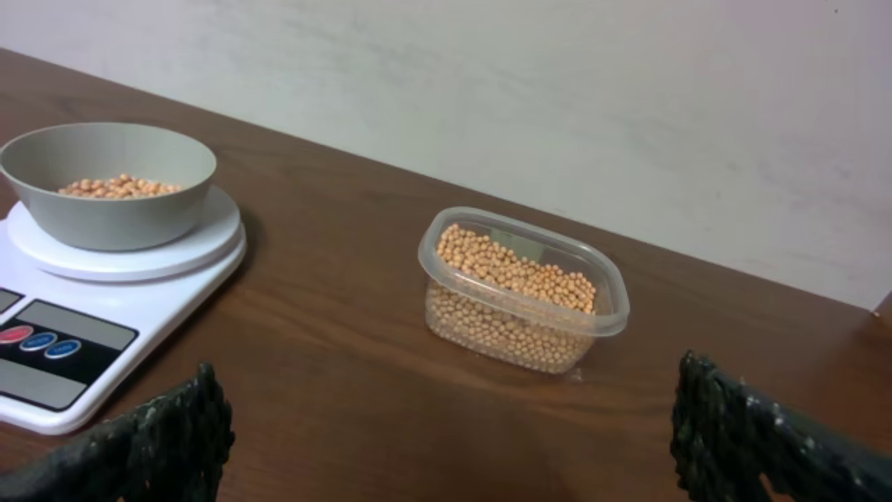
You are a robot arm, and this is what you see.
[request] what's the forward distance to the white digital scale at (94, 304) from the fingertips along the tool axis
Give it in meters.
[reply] Approximately 0.16 meters.
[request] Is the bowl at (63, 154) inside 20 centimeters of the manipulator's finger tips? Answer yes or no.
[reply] no
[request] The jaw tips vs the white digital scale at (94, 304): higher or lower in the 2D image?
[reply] Lower.
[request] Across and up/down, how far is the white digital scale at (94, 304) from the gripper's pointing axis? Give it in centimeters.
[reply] 21 centimeters to the left, then 7 centimeters down.
